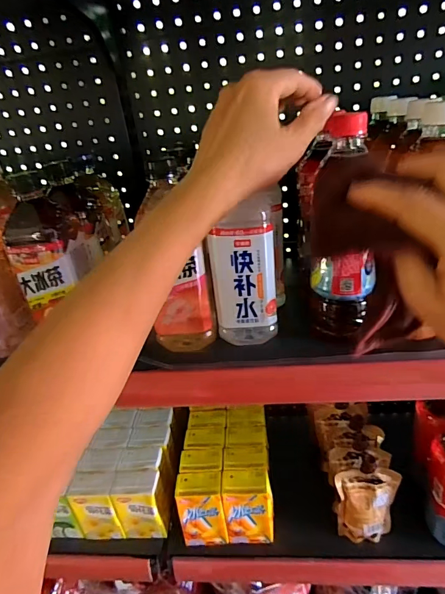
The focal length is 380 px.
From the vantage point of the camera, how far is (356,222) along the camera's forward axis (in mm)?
250

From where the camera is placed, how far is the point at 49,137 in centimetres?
57.9

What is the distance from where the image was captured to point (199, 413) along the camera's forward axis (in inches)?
26.59

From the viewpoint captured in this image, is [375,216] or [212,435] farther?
[212,435]

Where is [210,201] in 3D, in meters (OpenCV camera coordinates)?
(-0.008, -0.063, 0.250)

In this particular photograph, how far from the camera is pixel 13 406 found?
210mm

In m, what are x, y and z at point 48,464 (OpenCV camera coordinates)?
(-0.098, 0.094, 0.214)

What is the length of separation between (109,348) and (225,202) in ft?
0.397

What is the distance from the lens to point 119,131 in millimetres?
571

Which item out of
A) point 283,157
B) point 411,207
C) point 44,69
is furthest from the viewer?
point 44,69

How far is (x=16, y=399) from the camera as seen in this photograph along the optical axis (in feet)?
0.693

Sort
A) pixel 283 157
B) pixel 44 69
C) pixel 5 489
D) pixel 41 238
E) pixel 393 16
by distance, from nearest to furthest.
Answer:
pixel 5 489 → pixel 283 157 → pixel 41 238 → pixel 393 16 → pixel 44 69

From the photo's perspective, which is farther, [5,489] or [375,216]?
[375,216]

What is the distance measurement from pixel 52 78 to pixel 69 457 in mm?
533

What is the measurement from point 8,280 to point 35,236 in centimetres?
10.0

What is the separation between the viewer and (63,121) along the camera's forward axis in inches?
22.22

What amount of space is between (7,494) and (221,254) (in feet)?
0.823

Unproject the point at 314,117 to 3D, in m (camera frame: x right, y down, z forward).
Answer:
(0.069, -0.136, 0.288)

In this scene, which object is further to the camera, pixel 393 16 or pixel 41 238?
pixel 393 16

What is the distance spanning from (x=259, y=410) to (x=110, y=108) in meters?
0.535

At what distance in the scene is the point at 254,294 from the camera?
388 mm

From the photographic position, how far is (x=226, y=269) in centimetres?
37.8

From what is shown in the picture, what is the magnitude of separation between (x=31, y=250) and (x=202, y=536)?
475mm
